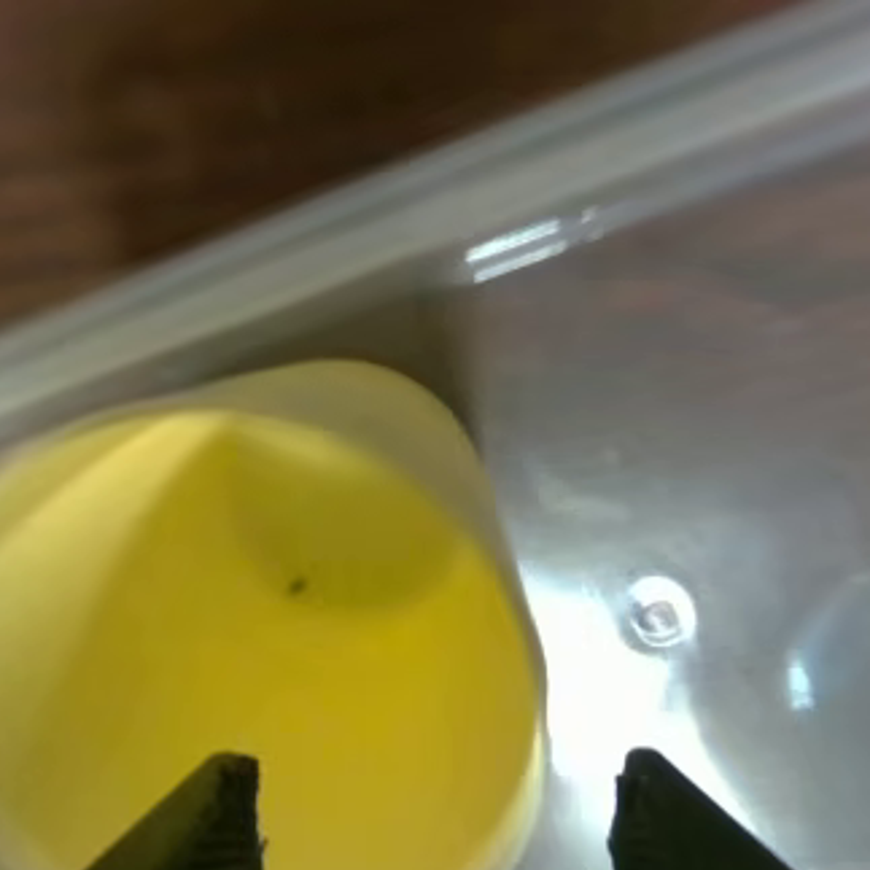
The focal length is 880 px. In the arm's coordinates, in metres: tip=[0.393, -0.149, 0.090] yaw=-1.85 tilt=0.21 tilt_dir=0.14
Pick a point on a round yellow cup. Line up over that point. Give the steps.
Round yellow cup: pixel (340, 618)
Spot straight below the gripper: (449, 558)
Offset right in the picture ≈ -0.020 m
Offset up in the picture ≈ -0.012 m
Picture right, in the arm's axes = (cos(yaw), sin(yaw)) = (cos(-1.85), sin(-1.85)) = (-0.276, -0.961)
Picture up, in the arm's axes = (-sin(yaw), cos(yaw)) = (0.961, -0.276)
Move = offset right × picture right + offset up × picture up = -0.020 × (-0.276, -0.961) + (-0.012) × (0.961, -0.276) = (-0.006, 0.023) m
New position = tip + move = (0.393, -0.149) + (-0.006, 0.023) = (0.387, -0.126) m
Distance to move = √((-0.006)² + 0.023²) = 0.024 m
Lined up before the move (within 0.02 m)? 0.024 ≥ 0.02, so no
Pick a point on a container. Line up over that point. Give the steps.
Container: pixel (820, 300)
Spot straight below the gripper: (449, 558)
Offset right in the picture ≈ 0.068 m
Offset up in the picture ≈ 0.050 m
Picture right, in the arm's axes = (cos(yaw), sin(yaw)) = (cos(-1.85), sin(-1.85)) = (-0.276, -0.961)
Picture up, in the arm's axes = (-sin(yaw), cos(yaw)) = (0.961, -0.276)
Move = offset right × picture right + offset up × picture up = 0.068 × (-0.276, -0.961) + 0.050 × (0.961, -0.276) = (0.029, -0.079) m
New position = tip + move = (0.393, -0.149) + (0.029, -0.079) = (0.422, -0.228) m
Distance to move = √(0.029² + (-0.079)²) = 0.084 m
Lined up before the move (within 0.02 m)? 0.084 ≥ 0.02, so no
